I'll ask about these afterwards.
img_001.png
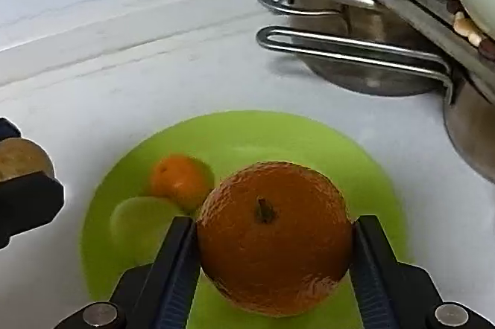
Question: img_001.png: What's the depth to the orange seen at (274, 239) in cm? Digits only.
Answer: 10

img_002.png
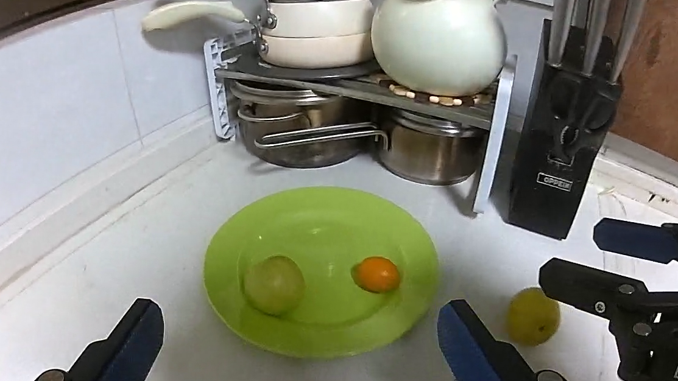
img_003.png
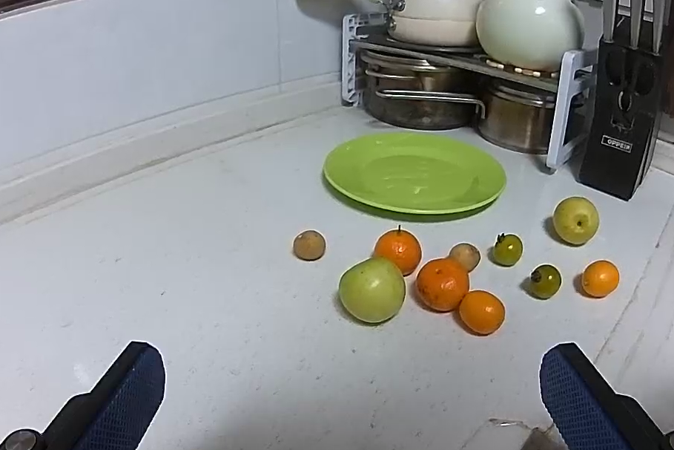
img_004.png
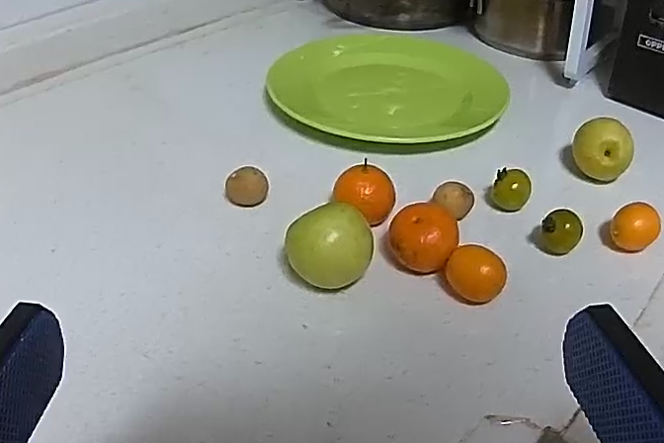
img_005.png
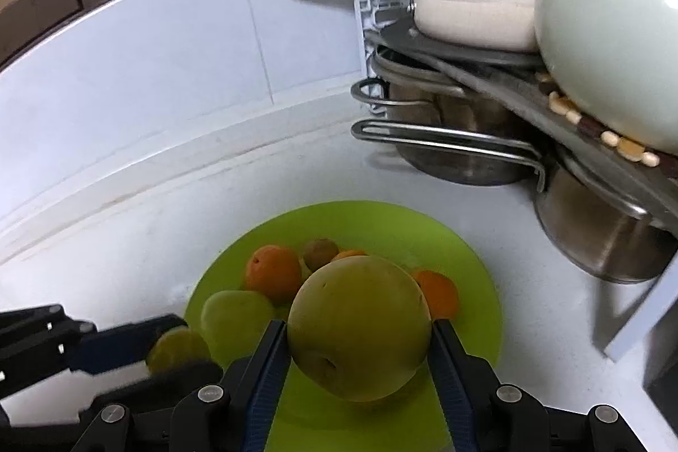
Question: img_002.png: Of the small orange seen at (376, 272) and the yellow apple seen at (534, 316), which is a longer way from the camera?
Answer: small orange

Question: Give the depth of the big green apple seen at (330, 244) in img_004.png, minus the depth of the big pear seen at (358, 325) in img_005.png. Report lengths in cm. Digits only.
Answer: 23

